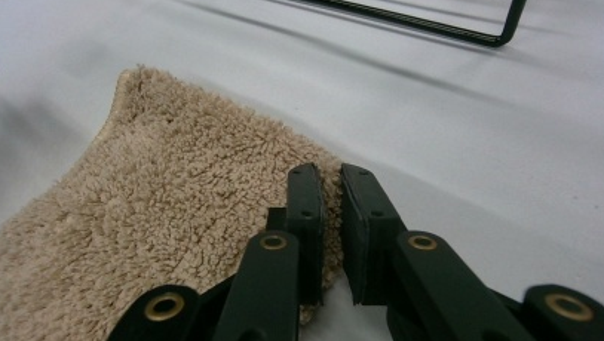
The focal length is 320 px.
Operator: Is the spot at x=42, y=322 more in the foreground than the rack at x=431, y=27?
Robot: yes
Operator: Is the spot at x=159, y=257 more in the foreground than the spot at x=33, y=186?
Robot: yes
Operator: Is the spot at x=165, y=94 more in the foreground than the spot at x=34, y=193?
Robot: yes
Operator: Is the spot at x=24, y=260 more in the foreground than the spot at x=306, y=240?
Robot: no
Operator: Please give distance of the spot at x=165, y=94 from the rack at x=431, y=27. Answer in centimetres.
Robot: 12.1 cm
